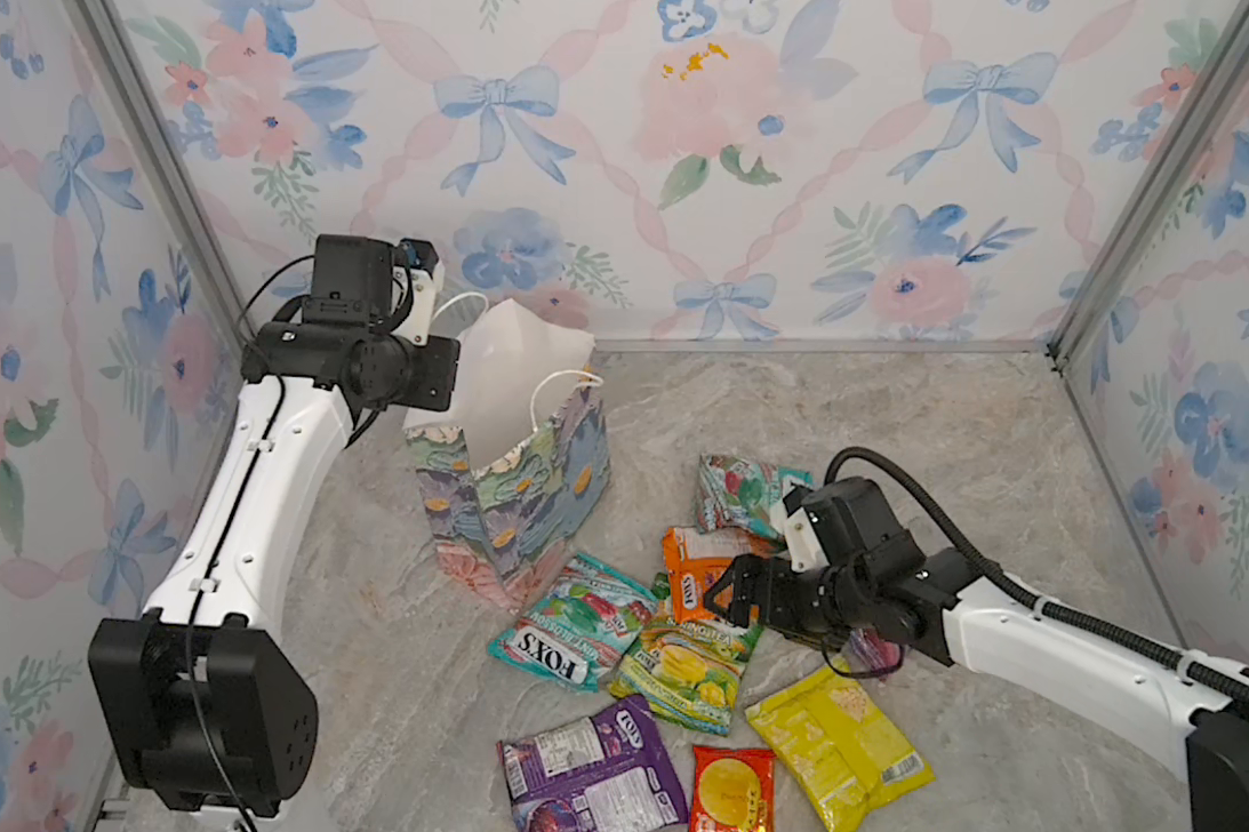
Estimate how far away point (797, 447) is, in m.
1.13
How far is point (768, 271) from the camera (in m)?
1.18
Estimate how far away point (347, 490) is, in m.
1.07
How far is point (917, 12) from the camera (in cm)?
90.7
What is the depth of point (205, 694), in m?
0.49
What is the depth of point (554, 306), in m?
1.22
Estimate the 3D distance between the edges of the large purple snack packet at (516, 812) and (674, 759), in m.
0.16
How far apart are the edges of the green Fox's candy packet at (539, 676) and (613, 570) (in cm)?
14.0
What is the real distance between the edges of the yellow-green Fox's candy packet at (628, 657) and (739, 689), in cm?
11.9
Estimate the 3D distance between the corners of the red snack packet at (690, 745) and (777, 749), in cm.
8.7
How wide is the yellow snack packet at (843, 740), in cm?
12.1
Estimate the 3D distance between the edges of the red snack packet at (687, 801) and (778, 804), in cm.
8.8
